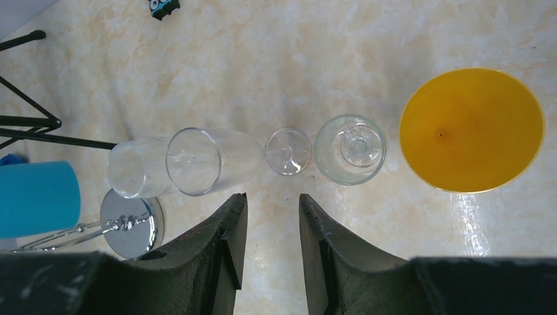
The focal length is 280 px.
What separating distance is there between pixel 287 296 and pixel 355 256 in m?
0.40

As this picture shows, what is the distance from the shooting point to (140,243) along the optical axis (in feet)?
1.68

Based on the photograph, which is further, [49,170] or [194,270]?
[49,170]

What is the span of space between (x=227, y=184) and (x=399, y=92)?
0.807 ft

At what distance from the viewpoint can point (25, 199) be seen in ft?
0.98

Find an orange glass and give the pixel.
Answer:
[471,129]

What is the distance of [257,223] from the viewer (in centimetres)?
43.7

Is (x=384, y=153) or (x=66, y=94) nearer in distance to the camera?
(x=384, y=153)

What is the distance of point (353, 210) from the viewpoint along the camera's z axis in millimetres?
380

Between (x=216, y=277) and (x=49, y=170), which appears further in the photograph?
(x=49, y=170)

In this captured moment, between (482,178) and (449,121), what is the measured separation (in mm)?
61

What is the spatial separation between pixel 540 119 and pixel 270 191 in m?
0.32

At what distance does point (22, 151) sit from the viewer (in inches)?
26.25

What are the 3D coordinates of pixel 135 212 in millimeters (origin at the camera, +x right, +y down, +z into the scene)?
(-260, 96, 512)

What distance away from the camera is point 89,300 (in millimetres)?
31

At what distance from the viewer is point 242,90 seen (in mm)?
433

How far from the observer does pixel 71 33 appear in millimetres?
575

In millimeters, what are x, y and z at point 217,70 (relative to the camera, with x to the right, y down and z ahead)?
(-96, -140, 447)
